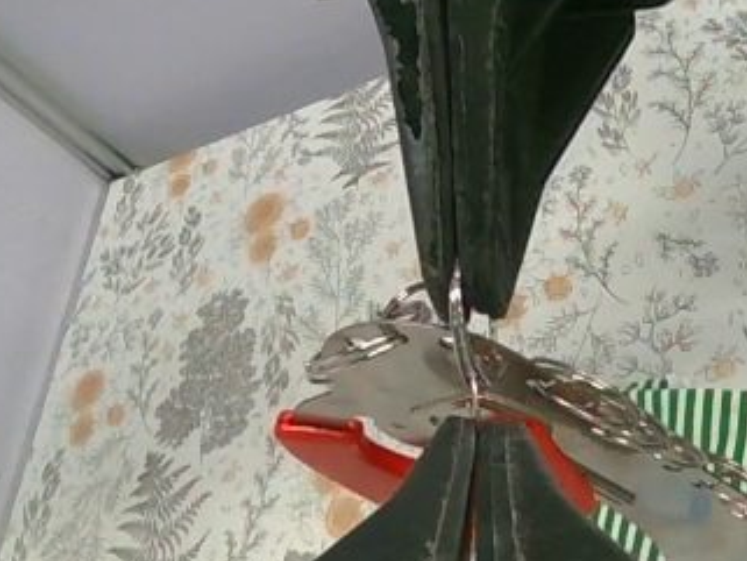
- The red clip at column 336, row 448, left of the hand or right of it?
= left
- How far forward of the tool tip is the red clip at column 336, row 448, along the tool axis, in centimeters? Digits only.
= 1.8
